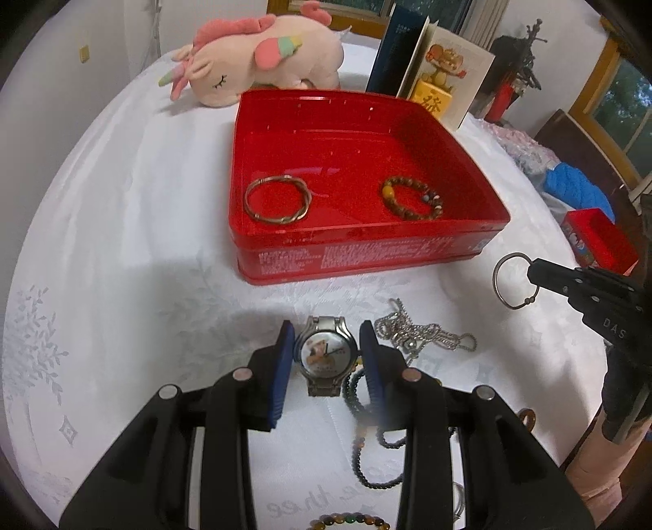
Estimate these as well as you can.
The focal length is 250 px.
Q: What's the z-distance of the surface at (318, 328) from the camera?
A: roughly 4.6 inches
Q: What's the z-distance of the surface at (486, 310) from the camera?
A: roughly 8.5 inches
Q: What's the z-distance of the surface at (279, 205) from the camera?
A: roughly 9.3 inches
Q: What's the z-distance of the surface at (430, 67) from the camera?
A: roughly 12.1 inches
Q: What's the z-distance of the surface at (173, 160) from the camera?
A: roughly 9.9 inches
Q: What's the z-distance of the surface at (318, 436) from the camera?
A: roughly 5.8 inches
